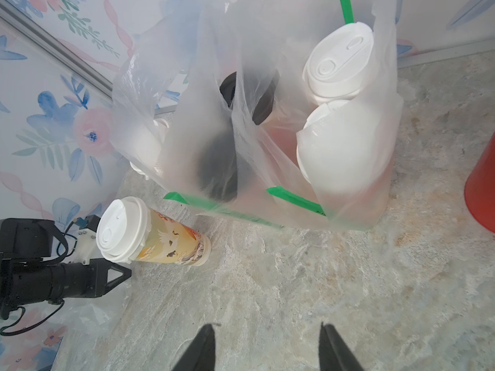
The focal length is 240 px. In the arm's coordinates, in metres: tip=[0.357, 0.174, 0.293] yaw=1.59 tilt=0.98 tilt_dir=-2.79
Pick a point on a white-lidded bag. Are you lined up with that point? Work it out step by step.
White-lidded bag: at (351, 142)
Where the gripper would land if lowered straight down: (362, 326)
Offset right in the image ~ 0.036 m, ignoring height (the point only appears left of the landing spot because of the viewpoint)
Offset up in the image ~ 0.112 m
Image right, in the arm's axes = (cos(yaw), sin(yaw)) = (cos(1.59), sin(1.59)) = (-0.019, 1.000)
Image up, in the arm's axes = (-sin(yaw), cos(yaw)) = (-1.000, -0.019)
Move = offset right * image right + offset up * image up = 0.036 * (-0.019, 1.000) + 0.112 * (-1.000, -0.019) = (-0.113, 0.034) m
New position = tip + move = (0.357, 0.174) + (-0.113, 0.034) = (0.244, 0.208) m
Distance to move = sqrt((-0.113)**2 + 0.034**2) = 0.118 m
Lined up (within 0.02 m)? 0.118 >= 0.02, so no
